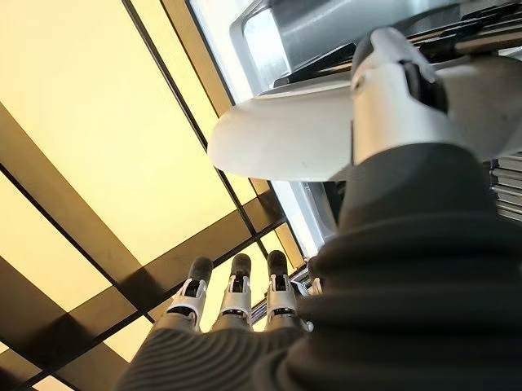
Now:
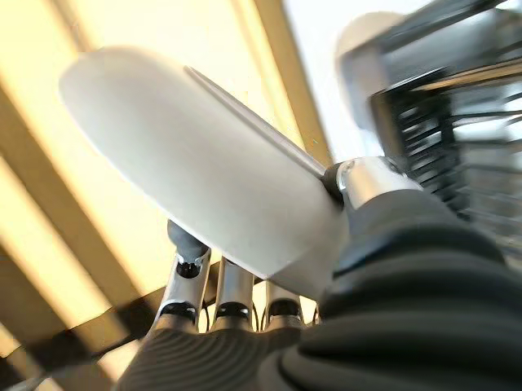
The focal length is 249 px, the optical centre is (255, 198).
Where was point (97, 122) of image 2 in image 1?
moved
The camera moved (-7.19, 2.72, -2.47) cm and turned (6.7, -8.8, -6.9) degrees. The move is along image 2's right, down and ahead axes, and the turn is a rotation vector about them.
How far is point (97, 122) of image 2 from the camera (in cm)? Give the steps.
Match in image 1: it moved, so can't triangulate
Estimated depth ≈ 7.6 cm
